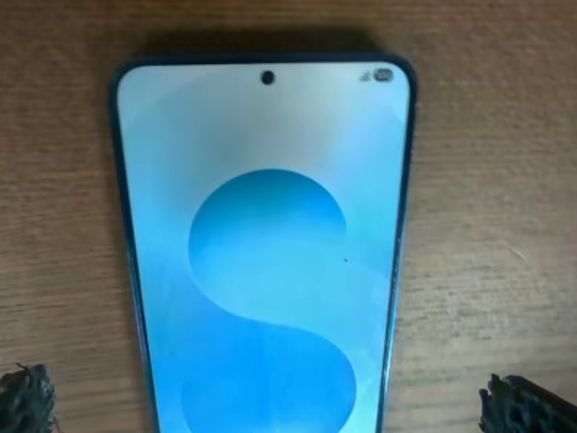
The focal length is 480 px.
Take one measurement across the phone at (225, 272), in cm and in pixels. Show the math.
True span ≈ 7.6 cm
Edges: (130, 272), (398, 272)
Span in pixels = 398 - 130 = 268 px
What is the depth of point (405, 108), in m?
0.12
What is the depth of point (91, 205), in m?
0.13
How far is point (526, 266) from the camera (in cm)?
15.6
